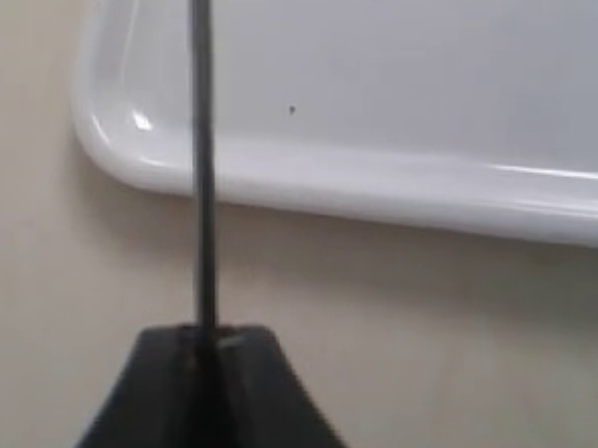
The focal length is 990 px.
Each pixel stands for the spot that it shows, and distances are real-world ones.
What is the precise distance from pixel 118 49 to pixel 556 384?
13.8 centimetres

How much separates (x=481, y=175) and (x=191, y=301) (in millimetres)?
76

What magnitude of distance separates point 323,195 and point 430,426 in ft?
0.181

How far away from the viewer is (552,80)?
0.763 ft

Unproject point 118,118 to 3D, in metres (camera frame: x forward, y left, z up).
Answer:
(0.259, 0.048, 0.028)

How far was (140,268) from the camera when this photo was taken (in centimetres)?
25.3

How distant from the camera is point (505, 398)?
22.1cm

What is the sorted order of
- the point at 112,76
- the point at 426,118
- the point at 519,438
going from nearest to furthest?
the point at 519,438 → the point at 426,118 → the point at 112,76

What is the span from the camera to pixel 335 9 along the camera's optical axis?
0.829 ft

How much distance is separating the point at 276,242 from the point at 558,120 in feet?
0.231

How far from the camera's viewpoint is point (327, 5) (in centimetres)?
25.4

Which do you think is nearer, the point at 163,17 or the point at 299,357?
the point at 299,357

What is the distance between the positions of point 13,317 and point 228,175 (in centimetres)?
7.1

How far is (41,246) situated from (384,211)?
0.311 ft

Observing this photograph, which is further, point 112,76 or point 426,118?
point 112,76

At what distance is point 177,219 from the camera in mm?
254

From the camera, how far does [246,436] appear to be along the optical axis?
91mm

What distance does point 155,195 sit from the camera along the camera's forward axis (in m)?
0.257

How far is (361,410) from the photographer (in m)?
0.228

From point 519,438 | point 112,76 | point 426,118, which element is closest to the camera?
point 519,438

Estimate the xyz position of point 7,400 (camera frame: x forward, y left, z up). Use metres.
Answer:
(0.256, 0.075, -0.045)

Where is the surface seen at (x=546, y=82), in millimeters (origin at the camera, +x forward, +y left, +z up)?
(233, -56, 33)

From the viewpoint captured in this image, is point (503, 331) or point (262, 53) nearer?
point (503, 331)
